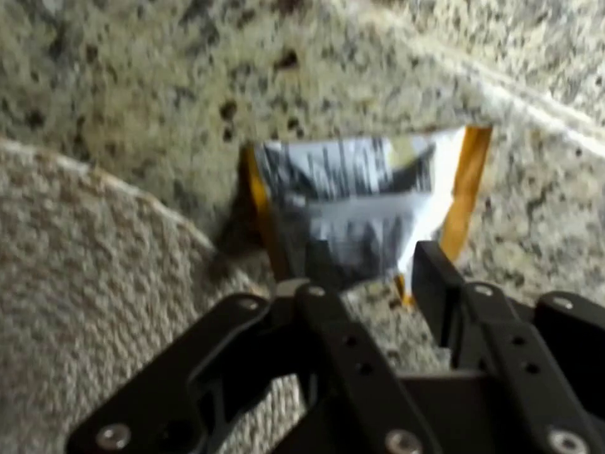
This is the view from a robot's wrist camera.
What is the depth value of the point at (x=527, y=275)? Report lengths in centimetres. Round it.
25
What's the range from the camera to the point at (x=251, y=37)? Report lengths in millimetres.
198
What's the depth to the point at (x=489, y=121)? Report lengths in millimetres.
214
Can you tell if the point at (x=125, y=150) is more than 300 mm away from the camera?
no
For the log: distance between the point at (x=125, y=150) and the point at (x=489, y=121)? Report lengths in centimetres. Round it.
17
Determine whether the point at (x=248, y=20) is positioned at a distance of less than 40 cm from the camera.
yes
